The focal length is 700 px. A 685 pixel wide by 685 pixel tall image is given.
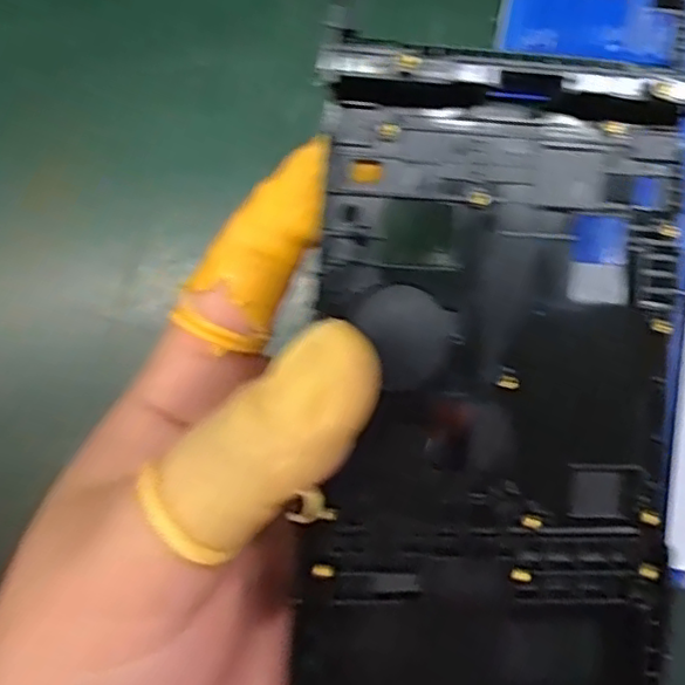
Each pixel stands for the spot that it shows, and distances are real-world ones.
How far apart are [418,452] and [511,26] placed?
0.128 meters

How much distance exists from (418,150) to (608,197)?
0.133 feet

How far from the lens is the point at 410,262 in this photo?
0.140 meters

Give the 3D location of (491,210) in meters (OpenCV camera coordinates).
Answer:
(0.031, -0.027, 0.136)

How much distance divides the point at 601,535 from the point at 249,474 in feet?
0.242

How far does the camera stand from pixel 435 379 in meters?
0.145

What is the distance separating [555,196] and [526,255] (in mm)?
14

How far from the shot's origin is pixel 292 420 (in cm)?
11.7

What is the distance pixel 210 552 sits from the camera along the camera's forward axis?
0.125 meters

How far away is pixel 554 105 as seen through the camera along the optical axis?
133 mm

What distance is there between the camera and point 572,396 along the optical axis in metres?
0.144

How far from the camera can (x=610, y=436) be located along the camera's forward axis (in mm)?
145

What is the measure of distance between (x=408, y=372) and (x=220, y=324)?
3.8cm

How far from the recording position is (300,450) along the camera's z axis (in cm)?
11.9

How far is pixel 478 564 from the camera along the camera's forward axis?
14.9cm

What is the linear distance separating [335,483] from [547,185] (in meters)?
0.071

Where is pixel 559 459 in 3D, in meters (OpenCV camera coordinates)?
(0.045, 0.023, 0.146)

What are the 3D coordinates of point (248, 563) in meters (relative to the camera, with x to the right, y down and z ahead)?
(-0.014, 0.036, 0.140)
